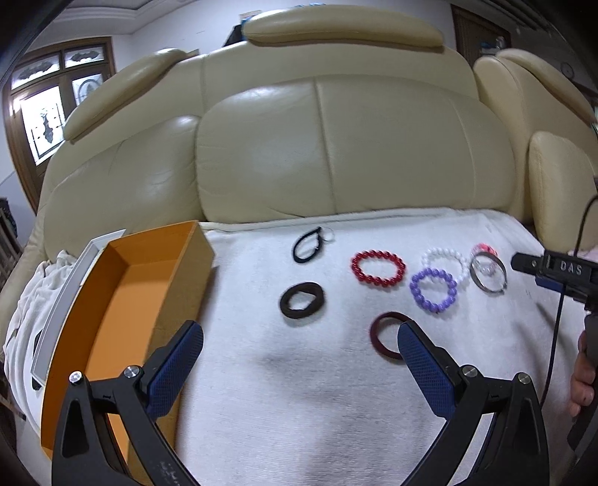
[request] How distant is the point at <200, 310> from the cream leather sofa at <336, 150> (centimeters)?
[reply] 29.1 cm
[request] The point at <176, 258> or the point at <197, 193>, which one's closer?
[reply] the point at <176, 258>
[request] Find the distance between the point at <397, 346> and the open orange cardboard box at <123, 299>. [centimeters]
[reply] 36.6 cm
[request] Is it the open orange cardboard box at <123, 299> or the point at <336, 418> that's closer to the camera?
[reply] the point at <336, 418>
[request] Of the two, the cream leather sofa at <336, 150> and the point at <200, 310>, which one is farther back?
[reply] the cream leather sofa at <336, 150>
[request] Along the viewing direction, how far away is the point at <397, 346> (centimeters)?
[reply] 18.7 cm
